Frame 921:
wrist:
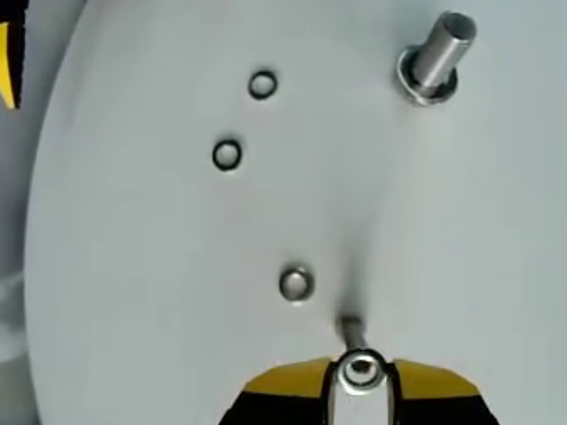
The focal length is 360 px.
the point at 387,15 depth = 7.7 inches
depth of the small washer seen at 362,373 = 4.5 inches
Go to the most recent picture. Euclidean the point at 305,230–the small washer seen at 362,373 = 3.6 inches
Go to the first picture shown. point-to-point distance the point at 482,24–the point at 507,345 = 8.4 inches
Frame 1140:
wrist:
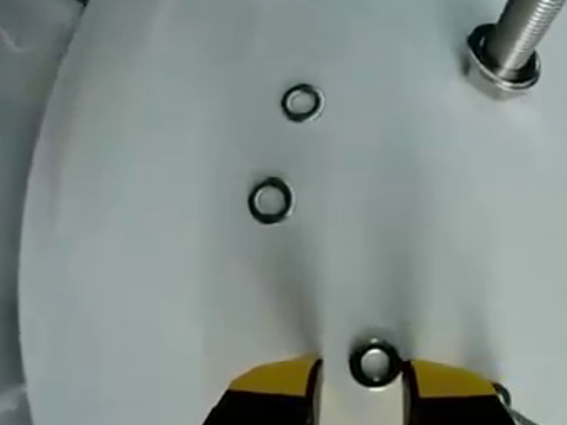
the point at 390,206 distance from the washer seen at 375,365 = 2.4 inches
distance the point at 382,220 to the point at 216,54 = 4.6 inches
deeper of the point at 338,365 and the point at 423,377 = The point at 338,365
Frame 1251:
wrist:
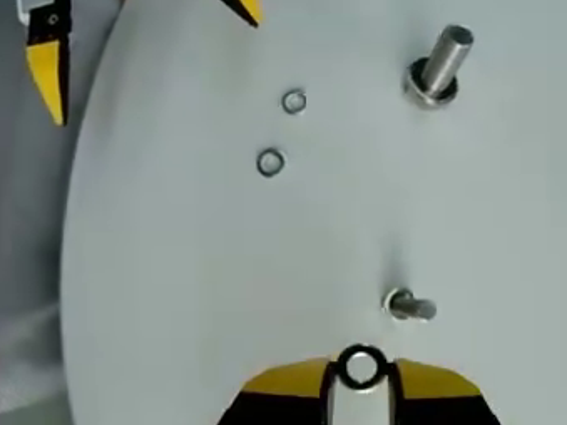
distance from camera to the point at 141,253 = 8.6 inches
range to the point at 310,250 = 8.3 inches
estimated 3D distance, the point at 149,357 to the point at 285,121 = 7.0 inches
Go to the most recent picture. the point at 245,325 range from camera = 8.0 inches
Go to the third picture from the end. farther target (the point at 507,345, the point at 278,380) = The point at 507,345
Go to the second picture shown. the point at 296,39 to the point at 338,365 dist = 5.8 inches
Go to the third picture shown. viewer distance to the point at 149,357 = 8.1 inches
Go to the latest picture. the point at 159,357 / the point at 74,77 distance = 9.0 inches
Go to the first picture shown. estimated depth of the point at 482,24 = 7.5 inches
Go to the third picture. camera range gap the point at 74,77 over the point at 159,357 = 1.8 inches
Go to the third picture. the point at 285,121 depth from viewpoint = 9.0 inches
